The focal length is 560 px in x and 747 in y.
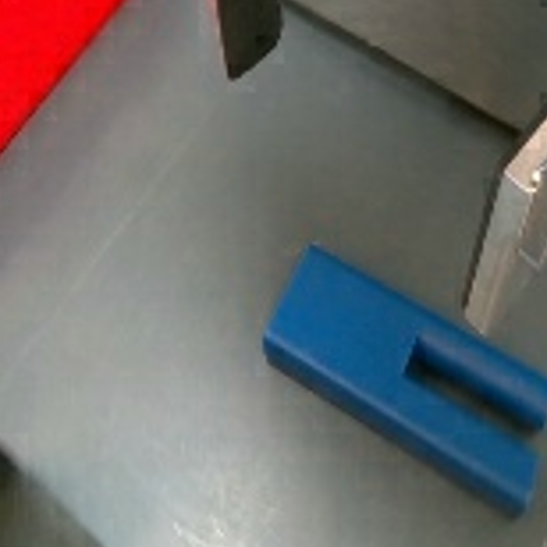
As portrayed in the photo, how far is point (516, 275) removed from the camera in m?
0.11

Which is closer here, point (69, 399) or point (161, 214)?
point (69, 399)

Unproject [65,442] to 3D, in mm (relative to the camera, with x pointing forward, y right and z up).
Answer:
(209, -75, -46)

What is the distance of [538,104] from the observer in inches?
9.45

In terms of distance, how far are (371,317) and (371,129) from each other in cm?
8.8

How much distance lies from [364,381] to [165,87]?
0.524ft

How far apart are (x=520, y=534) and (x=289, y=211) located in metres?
0.13

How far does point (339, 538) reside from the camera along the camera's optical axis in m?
0.19

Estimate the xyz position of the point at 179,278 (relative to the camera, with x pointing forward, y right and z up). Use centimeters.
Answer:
(23.5, -3.8, -0.2)

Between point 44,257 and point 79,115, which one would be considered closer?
point 44,257

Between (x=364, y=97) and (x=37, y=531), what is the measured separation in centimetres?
19.6

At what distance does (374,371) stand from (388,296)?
0.95 inches

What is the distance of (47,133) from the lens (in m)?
0.28

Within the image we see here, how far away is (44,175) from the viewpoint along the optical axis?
0.27 meters

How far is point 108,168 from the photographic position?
26.4 centimetres

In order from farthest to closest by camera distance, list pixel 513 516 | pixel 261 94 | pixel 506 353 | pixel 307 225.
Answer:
pixel 261 94 → pixel 307 225 → pixel 506 353 → pixel 513 516

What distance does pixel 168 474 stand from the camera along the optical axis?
0.20m

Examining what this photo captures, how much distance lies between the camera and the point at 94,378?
0.718 feet

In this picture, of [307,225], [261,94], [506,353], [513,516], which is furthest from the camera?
[261,94]

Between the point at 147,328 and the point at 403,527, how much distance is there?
0.371 feet

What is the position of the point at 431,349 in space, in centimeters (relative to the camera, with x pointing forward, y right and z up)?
(19.9, 5.8, -2.1)

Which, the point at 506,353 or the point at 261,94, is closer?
the point at 506,353

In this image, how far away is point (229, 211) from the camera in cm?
24.8
